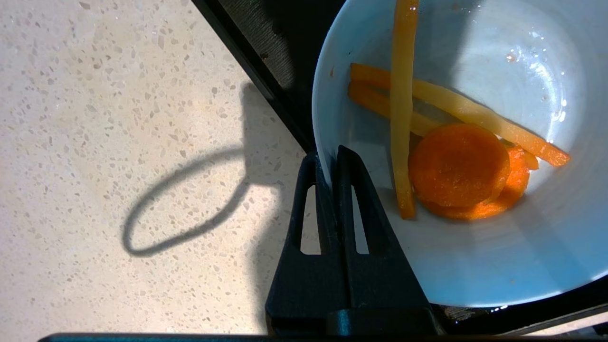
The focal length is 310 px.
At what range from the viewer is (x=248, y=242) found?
8.32 inches

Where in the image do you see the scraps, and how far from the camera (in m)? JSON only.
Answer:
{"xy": [456, 161], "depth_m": 0.140}

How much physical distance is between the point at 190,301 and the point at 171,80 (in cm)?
17.0

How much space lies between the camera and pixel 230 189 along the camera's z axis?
0.648 feet

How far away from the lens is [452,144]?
0.457ft

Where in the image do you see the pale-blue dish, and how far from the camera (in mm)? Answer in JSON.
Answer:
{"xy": [475, 257], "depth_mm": 135}

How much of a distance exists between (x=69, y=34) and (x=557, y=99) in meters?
0.25

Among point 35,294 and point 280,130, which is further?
point 35,294

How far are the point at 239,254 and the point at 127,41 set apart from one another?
0.487ft

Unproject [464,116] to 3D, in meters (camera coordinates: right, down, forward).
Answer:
(0.071, -0.027, 0.137)

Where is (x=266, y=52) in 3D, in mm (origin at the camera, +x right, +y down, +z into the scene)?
(-19, -62, 156)

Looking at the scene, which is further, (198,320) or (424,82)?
(198,320)

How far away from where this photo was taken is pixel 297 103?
162 mm

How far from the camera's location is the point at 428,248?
143 millimetres

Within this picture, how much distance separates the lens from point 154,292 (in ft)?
0.82

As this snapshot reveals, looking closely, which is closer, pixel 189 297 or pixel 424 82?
pixel 424 82

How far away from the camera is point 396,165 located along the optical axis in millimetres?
143

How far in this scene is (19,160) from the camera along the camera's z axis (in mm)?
220
